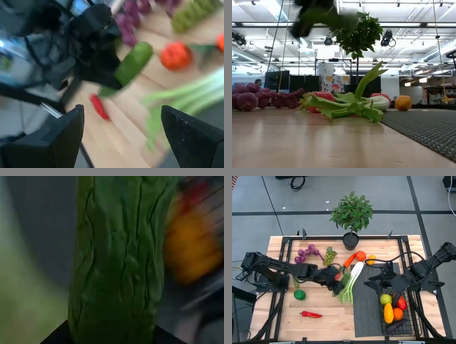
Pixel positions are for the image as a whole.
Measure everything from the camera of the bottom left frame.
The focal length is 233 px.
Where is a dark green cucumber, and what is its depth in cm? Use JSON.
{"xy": [117, 267], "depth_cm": 7.1}
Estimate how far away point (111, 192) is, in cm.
6.6
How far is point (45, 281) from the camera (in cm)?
29.9
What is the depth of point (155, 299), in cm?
7.6
